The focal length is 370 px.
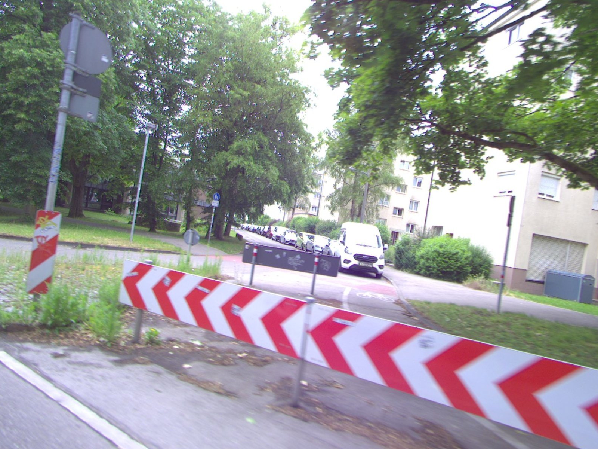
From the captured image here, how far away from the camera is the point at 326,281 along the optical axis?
12.5 metres

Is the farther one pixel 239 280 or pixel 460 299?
pixel 460 299

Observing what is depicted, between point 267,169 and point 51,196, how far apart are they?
10348 mm

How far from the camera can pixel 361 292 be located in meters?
11.2

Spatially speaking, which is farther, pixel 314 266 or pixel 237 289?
pixel 314 266

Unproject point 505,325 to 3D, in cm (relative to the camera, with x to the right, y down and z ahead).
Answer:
(427, 200, 745)

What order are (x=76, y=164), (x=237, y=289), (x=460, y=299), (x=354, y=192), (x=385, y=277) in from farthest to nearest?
(x=354, y=192), (x=76, y=164), (x=385, y=277), (x=460, y=299), (x=237, y=289)

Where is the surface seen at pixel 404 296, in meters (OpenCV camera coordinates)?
(3.28, 2.16, 11.28)

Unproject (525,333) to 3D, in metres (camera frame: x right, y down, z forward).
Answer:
(4.28, 1.97, 6.79)

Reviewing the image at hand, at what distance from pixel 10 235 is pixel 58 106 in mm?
5836

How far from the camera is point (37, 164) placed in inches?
646

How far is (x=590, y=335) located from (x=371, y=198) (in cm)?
3912

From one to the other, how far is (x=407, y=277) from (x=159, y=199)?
689 inches

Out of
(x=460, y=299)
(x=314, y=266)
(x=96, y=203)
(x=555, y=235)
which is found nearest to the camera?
(x=314, y=266)

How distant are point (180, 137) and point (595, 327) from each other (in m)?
21.6

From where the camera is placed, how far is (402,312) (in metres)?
8.56

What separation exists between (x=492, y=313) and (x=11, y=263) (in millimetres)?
10302

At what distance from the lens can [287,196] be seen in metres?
21.4

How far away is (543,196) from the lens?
19590mm

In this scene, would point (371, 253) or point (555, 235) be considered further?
point (555, 235)

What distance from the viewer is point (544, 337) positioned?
6635mm

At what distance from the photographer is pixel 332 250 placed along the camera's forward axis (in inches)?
863

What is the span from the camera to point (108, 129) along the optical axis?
19.3m
